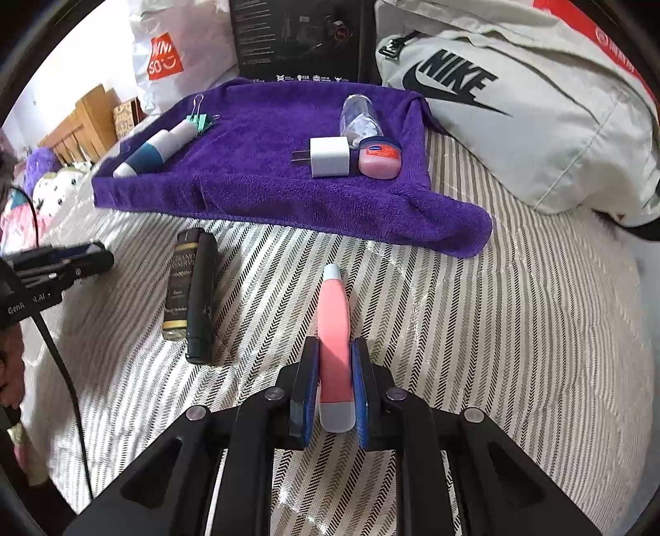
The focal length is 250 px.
front-most of the pink tube at <335, 330>, the white charger at <330, 157>: The pink tube
the pink jar at <380, 159> depth (from camera): 169mm
camera-to-spot at <534, 179> distance: 159mm
the spot at <151, 232> camera depth: 169mm
proximity winner the spot at <288, 474> vs the spot at <373, 310>: The spot at <288, 474>
distance camera to the spot at <446, 144>: 227mm
